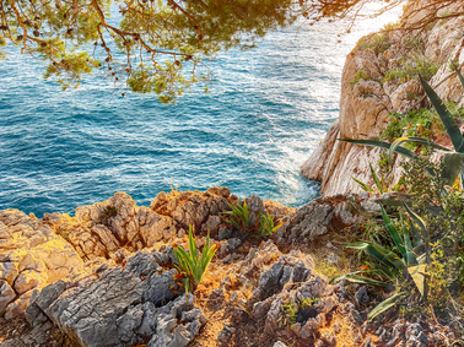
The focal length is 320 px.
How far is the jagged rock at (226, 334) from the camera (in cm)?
332.3
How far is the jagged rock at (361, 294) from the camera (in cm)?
342.4
